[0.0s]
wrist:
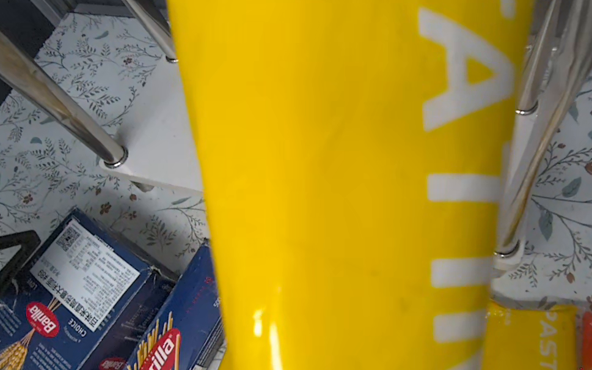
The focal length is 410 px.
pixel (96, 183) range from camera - 63.0 centimeters.
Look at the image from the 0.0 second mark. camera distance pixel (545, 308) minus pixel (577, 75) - 21.1 centimeters.
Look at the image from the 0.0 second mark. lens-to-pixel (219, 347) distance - 45.6 centimeters.
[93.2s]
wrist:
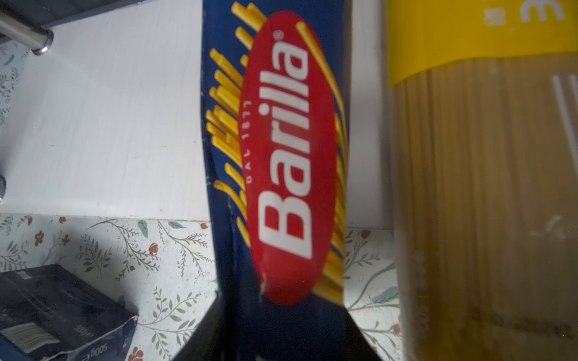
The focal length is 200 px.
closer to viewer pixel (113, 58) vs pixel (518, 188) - Pixel (518, 188).
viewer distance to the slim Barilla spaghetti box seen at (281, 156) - 6.1 centimeters.
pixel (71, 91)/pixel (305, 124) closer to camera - Pixel (305, 124).
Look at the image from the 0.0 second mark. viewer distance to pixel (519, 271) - 40.8 centimeters.
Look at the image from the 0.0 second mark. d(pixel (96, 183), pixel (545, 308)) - 59.5 centimeters.
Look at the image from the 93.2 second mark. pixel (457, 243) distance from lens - 8.1 centimeters.
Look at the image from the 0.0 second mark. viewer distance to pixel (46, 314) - 45.8 centimeters.
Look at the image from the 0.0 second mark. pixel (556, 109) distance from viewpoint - 19.4 centimeters.
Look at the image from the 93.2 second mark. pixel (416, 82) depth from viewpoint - 10.3 centimeters.
